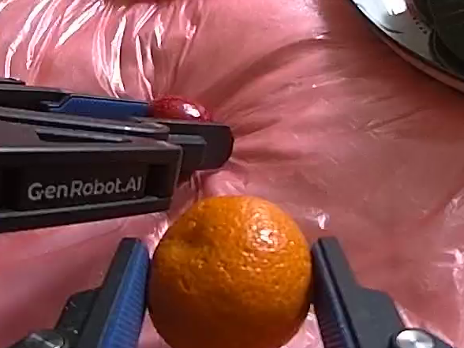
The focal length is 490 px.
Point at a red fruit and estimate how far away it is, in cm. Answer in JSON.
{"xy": [170, 105], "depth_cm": 20.0}
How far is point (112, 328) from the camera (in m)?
0.083
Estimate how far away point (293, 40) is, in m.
0.225
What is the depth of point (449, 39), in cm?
19.8
